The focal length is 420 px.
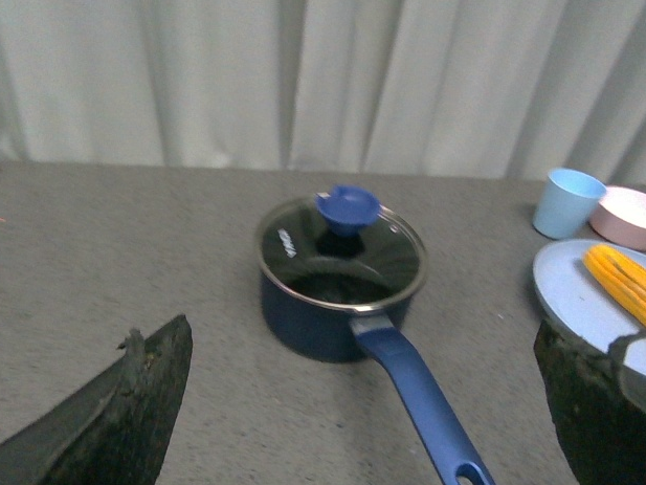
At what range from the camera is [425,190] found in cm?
68.9

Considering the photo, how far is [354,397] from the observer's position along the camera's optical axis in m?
0.377

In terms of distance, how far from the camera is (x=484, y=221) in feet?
2.078

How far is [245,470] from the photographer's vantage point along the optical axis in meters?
0.318

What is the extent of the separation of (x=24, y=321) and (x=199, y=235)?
20.8cm

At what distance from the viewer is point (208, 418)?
1.139 ft

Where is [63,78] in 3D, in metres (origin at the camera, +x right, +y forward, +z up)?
(-0.359, 0.575, 0.227)

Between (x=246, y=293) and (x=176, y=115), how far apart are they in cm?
33.3

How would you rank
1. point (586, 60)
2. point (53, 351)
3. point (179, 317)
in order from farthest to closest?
1. point (586, 60)
2. point (53, 351)
3. point (179, 317)

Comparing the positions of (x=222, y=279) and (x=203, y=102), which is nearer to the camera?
(x=222, y=279)

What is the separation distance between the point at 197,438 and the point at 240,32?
19.12 inches

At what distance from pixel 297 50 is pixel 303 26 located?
0.118 feet

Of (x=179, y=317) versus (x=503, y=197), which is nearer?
(x=179, y=317)

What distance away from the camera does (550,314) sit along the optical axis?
0.461 meters

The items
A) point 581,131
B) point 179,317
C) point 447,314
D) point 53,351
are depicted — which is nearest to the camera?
point 179,317

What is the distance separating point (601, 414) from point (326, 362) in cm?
34.1

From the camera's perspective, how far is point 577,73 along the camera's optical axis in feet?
2.126

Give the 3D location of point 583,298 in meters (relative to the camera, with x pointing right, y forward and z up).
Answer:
(0.313, 0.498, -0.067)

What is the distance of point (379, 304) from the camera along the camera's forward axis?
34.8cm

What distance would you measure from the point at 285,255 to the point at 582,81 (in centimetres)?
57.4

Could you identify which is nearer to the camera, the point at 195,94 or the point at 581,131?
the point at 195,94

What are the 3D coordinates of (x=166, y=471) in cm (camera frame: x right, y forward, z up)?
(-11.9, 31.1, -17.4)

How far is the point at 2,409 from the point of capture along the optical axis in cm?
33.8
